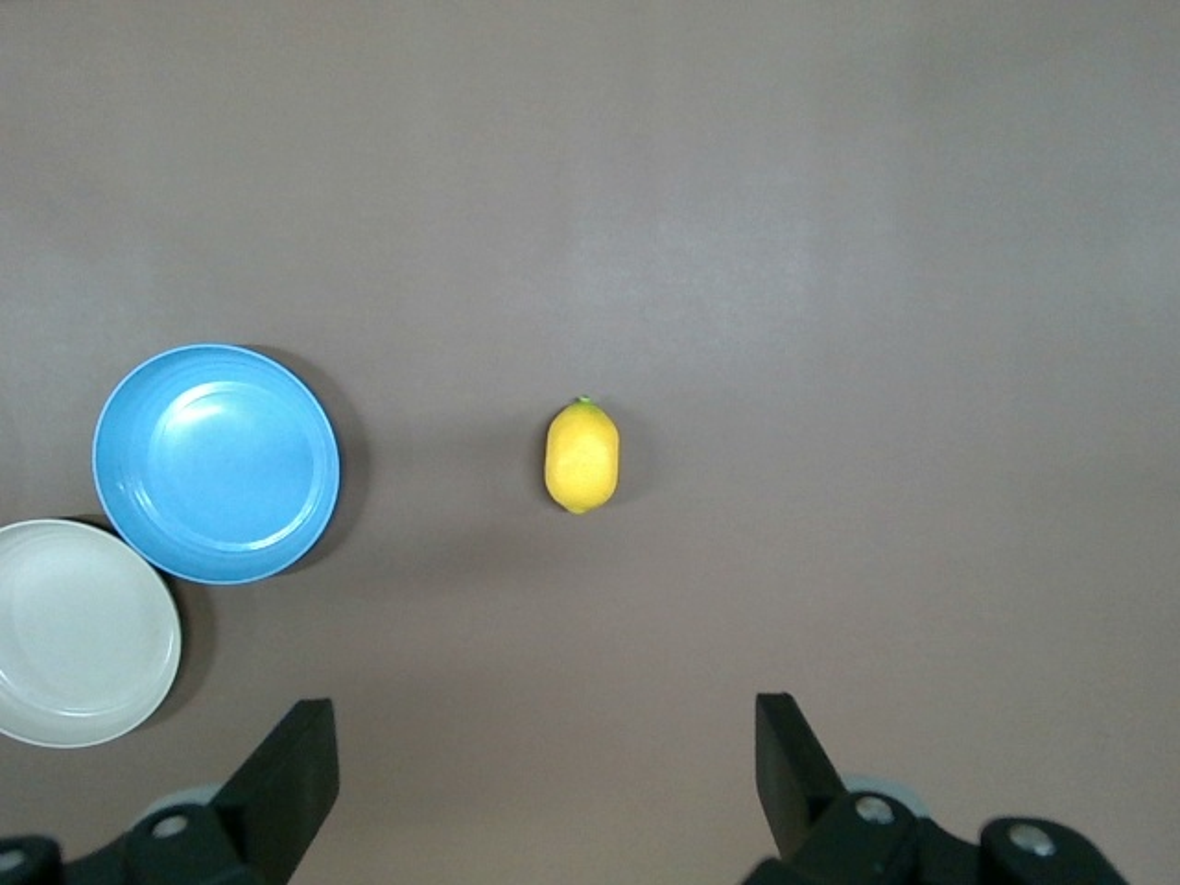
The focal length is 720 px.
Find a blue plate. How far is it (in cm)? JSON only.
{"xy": [214, 443], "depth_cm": 59.1}
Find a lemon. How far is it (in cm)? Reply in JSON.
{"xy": [583, 434], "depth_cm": 54.8}
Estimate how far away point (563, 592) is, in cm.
62.1
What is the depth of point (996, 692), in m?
0.64
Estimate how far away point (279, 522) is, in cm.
59.9
